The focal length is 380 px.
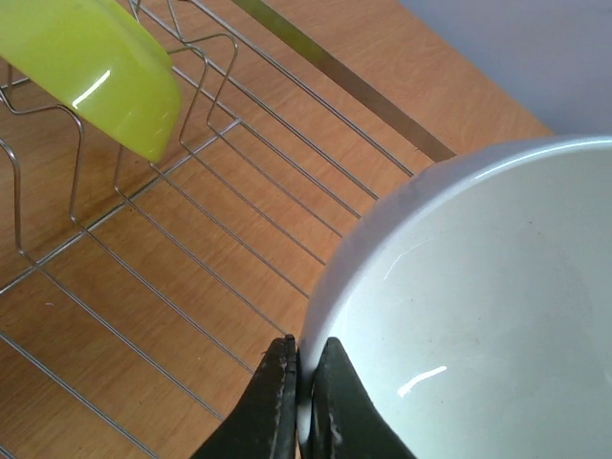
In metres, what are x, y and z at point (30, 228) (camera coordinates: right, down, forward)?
(-0.166, 0.001, 0.226)

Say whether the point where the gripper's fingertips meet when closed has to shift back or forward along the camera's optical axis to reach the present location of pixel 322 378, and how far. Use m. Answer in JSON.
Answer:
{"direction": "back", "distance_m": 0.025}

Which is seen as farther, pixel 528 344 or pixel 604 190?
pixel 528 344

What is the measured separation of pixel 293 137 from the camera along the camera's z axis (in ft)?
1.178

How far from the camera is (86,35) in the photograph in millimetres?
167

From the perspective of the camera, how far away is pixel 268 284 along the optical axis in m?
0.271

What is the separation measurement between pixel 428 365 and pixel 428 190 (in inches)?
3.02

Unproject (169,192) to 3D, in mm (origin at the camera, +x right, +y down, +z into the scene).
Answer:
(-98, -25, 276)

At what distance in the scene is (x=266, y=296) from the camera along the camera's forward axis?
0.870 feet

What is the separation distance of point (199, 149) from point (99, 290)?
0.442ft

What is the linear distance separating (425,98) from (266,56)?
0.231 m

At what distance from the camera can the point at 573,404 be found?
128 mm

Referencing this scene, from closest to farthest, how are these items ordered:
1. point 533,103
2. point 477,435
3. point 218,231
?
point 477,435 → point 218,231 → point 533,103

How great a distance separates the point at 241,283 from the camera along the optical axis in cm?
26.3

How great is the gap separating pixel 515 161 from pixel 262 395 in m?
0.065

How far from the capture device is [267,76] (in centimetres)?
38.9

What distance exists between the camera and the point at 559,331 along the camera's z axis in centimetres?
12.7

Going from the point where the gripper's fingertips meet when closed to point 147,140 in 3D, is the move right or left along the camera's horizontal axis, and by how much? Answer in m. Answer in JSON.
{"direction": "left", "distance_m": 0.082}

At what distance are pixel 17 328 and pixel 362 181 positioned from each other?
0.287 m

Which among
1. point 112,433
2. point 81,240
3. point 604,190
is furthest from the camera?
point 81,240

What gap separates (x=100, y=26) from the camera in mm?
171

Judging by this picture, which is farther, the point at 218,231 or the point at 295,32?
the point at 218,231

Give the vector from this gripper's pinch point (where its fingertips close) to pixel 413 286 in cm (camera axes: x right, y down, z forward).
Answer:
(3.4, -1.5, 2.1)

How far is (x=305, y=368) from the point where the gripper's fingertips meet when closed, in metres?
0.019

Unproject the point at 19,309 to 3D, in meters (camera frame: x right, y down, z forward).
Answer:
(-0.155, 0.045, 0.203)

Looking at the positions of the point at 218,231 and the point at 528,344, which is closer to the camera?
the point at 528,344

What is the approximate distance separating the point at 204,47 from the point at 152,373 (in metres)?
0.309
